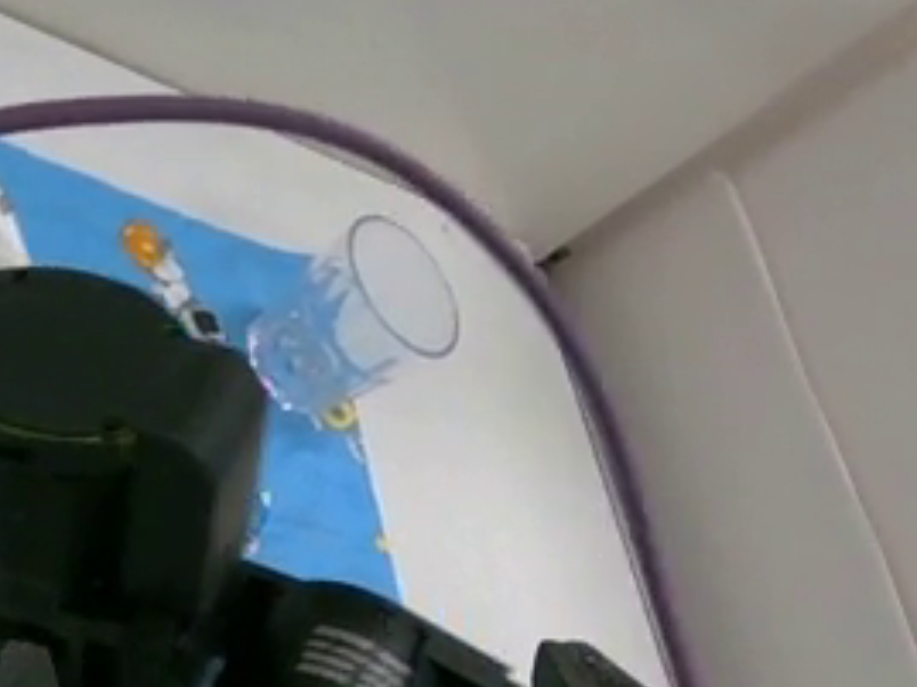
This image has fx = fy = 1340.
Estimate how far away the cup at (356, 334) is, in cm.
69.4
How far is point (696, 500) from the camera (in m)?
0.99
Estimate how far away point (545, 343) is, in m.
1.00
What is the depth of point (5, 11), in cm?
69.3
